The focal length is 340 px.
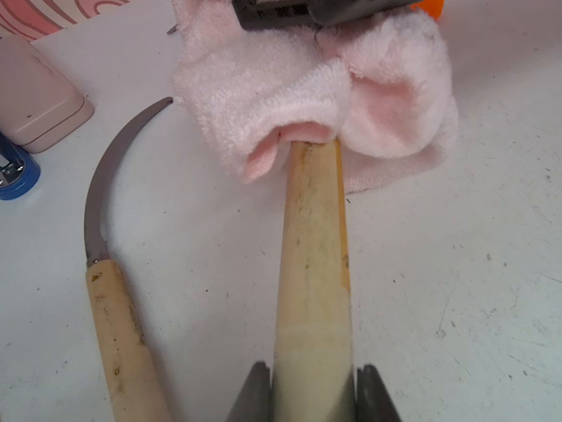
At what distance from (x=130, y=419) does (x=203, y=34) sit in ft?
0.597

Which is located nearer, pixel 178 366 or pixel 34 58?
pixel 178 366

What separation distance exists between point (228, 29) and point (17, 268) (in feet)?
0.750

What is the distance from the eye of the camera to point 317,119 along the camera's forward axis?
134 mm

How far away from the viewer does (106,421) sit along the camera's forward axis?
203 mm

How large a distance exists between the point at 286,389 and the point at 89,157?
29.8cm

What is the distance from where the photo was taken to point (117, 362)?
0.194m

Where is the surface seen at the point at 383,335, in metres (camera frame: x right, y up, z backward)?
(0.059, -0.066, -0.194)

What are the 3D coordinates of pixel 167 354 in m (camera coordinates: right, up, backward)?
(-0.066, -0.079, -0.214)

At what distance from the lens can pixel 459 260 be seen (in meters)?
0.205

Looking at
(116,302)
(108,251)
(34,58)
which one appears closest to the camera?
(116,302)

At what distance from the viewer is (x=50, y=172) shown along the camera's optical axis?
0.312m

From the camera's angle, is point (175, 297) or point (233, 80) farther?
point (175, 297)

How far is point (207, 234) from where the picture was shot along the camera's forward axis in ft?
0.820

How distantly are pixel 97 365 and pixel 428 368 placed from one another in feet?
0.634

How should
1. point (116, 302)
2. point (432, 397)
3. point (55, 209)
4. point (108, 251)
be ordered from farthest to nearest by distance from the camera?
point (55, 209) > point (108, 251) > point (116, 302) > point (432, 397)

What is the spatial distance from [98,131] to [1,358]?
18.2 centimetres

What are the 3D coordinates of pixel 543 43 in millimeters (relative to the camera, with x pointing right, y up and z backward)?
(237, 141, -280)

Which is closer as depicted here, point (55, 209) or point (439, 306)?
point (439, 306)

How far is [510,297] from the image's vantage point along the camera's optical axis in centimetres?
18.9

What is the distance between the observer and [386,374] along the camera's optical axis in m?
0.184

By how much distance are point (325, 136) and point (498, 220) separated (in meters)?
0.148

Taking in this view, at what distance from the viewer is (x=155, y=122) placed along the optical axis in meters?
0.320
